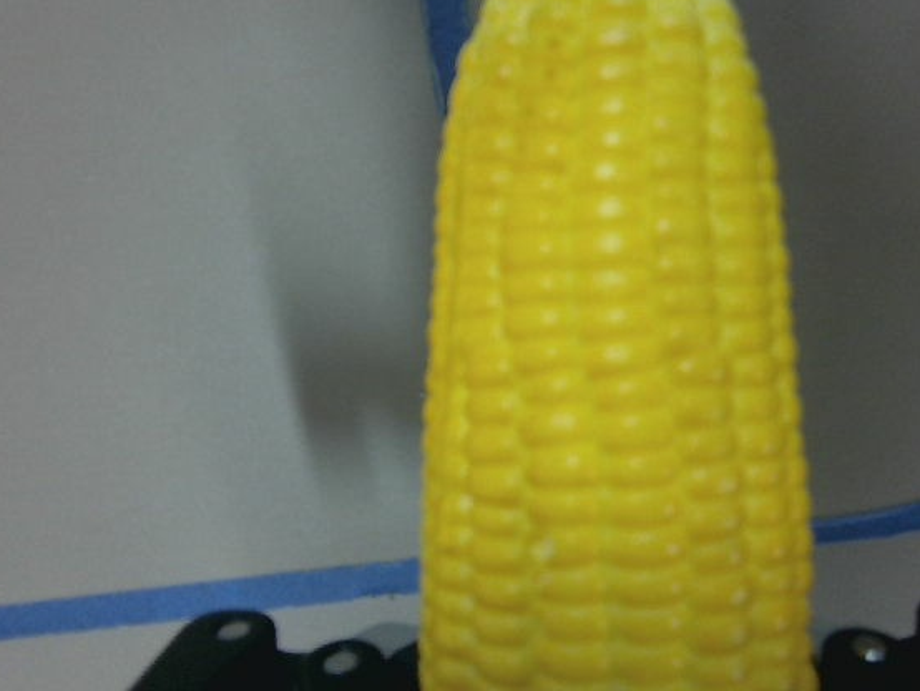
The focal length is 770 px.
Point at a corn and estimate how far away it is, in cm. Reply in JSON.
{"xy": [618, 542], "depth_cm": 8.6}
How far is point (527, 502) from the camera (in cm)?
8.8
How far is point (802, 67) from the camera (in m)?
0.18
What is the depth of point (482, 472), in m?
0.09
